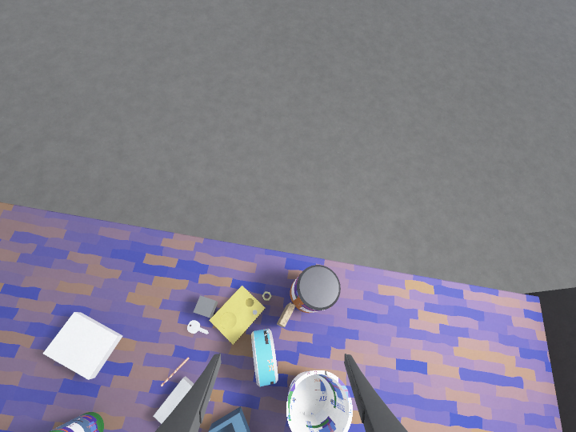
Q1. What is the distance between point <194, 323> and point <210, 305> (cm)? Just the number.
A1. 5

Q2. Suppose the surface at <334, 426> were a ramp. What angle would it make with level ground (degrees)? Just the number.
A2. 82

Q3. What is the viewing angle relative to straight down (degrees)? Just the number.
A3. 22

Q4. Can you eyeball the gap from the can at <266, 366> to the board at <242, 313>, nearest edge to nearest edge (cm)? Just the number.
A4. 2

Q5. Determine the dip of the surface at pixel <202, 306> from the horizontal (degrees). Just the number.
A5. 0

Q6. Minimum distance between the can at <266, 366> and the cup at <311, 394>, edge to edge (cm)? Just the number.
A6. 2

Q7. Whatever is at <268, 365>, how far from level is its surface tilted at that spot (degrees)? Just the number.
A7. 13

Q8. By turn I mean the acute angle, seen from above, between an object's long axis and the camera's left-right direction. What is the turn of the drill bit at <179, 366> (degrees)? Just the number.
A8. 47

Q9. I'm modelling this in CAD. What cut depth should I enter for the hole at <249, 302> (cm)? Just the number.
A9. 1

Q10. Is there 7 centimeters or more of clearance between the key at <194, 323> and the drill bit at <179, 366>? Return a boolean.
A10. False

